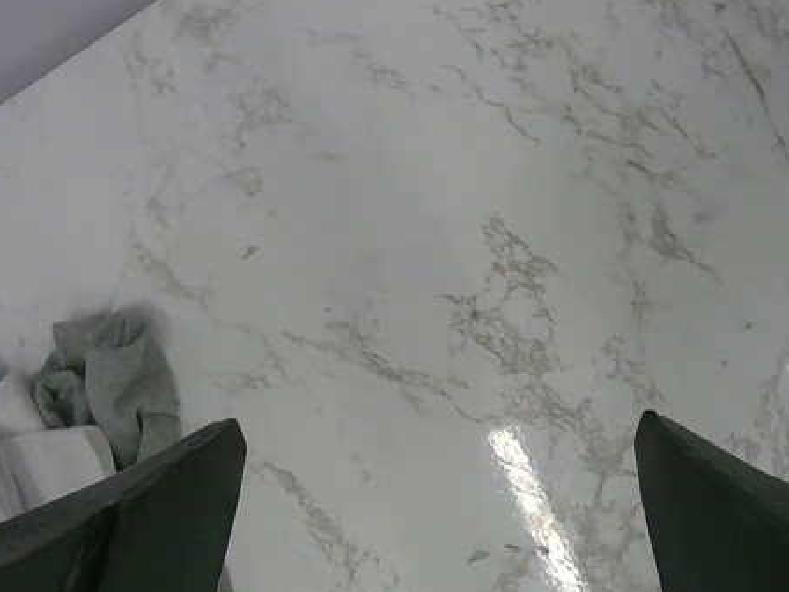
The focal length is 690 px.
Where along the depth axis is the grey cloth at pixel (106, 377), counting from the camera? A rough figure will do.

40 cm

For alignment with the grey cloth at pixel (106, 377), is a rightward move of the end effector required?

no

